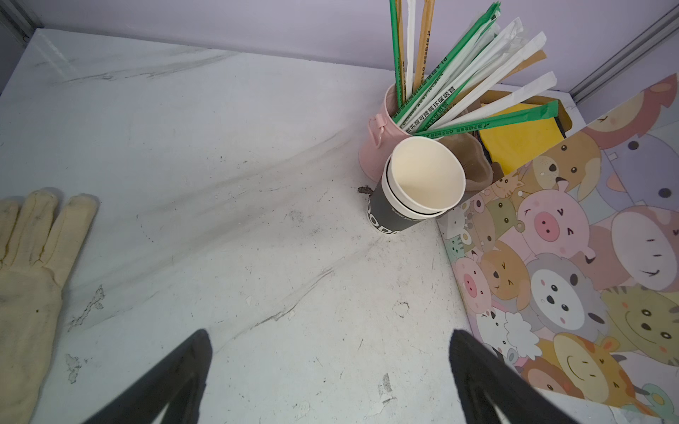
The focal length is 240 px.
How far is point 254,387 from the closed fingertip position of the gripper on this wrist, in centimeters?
23.7

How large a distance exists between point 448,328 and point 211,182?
0.387 m

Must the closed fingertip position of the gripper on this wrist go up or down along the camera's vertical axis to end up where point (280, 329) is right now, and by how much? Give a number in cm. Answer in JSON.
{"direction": "down", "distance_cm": 8.8}

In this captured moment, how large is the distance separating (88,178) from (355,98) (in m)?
0.427

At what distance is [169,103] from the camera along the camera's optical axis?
379 mm

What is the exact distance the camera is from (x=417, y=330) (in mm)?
322

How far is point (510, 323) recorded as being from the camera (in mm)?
275

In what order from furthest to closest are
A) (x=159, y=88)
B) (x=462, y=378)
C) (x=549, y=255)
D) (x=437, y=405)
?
(x=159, y=88)
(x=437, y=405)
(x=549, y=255)
(x=462, y=378)

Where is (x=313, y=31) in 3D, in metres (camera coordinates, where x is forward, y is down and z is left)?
(0.459, -0.319, 0.037)

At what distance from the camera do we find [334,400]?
0.276 meters

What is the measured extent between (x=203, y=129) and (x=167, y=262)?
7.69 inches

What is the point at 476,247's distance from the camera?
317 mm

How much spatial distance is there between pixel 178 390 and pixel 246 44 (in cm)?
54.4

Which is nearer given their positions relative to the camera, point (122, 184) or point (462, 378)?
point (462, 378)

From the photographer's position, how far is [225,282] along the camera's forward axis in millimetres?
301

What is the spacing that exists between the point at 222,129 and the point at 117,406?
37.9 centimetres

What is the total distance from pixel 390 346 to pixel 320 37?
51.8 centimetres

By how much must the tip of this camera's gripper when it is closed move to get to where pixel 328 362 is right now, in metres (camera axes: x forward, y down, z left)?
(0.195, 0.123, 0.004)

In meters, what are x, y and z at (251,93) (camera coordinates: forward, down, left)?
(0.417, -0.188, 0.142)

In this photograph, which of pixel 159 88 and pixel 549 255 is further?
pixel 159 88

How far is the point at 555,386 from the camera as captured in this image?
0.766ft

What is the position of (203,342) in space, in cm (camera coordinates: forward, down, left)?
(9.0, 4.7, 4.9)

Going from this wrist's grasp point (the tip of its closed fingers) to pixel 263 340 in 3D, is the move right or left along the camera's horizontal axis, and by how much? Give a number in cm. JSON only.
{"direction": "left", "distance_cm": 8.2}

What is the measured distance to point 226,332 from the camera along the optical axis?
28.2 cm

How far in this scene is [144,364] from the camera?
25.7 centimetres

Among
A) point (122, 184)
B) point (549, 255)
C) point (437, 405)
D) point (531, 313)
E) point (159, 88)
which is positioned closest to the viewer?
point (549, 255)
